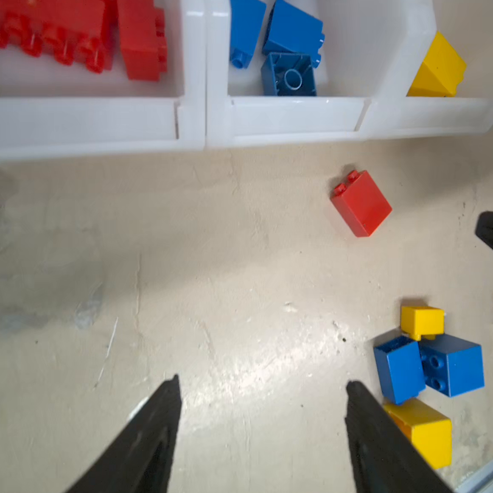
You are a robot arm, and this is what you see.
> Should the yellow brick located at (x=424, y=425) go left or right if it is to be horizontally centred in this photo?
Left.
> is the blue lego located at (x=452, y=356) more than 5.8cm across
No.
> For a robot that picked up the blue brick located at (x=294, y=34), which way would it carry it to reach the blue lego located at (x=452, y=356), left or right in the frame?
Right.
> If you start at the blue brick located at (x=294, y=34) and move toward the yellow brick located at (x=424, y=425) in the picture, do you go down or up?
Down.
